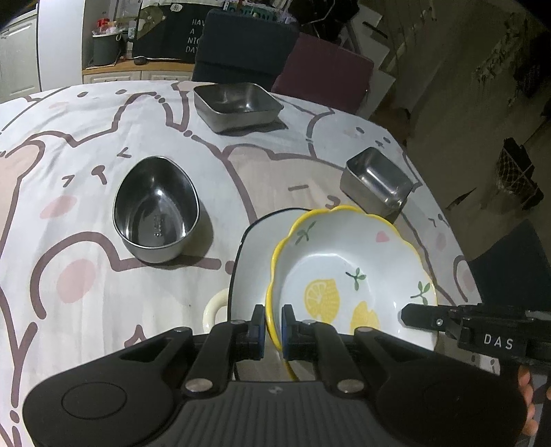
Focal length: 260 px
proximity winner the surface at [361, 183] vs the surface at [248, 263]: The surface at [248, 263].
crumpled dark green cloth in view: No.
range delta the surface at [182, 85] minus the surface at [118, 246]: 18.3 centimetres.
